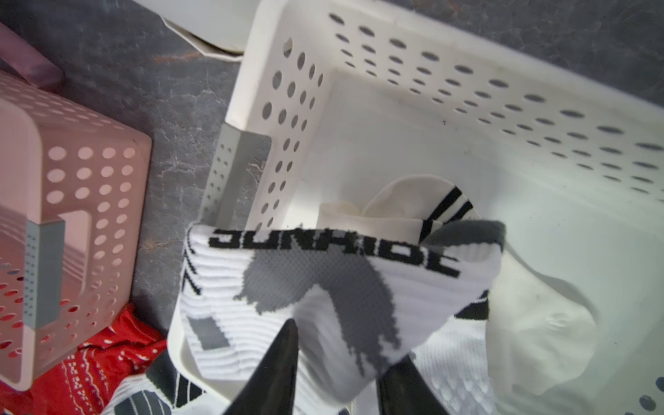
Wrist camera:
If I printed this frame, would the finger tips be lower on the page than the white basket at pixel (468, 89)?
Yes.
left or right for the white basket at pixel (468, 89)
Should be right.
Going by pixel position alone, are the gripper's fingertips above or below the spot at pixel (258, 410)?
The gripper's fingertips appear above the spot at pixel (258, 410) in the photo.
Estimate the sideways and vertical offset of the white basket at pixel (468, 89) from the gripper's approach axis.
It's 0.065 meters right and 0.083 meters up.
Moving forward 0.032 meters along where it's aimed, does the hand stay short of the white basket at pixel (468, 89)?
yes
